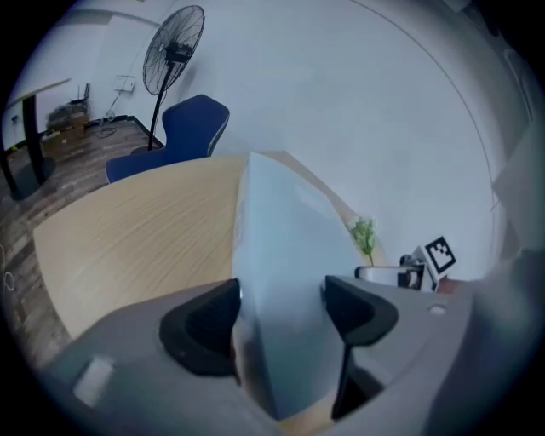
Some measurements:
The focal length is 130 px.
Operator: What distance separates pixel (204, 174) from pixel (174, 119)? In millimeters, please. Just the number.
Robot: 652
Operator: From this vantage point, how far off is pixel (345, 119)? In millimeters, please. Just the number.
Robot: 611
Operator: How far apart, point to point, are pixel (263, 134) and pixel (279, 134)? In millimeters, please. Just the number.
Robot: 115
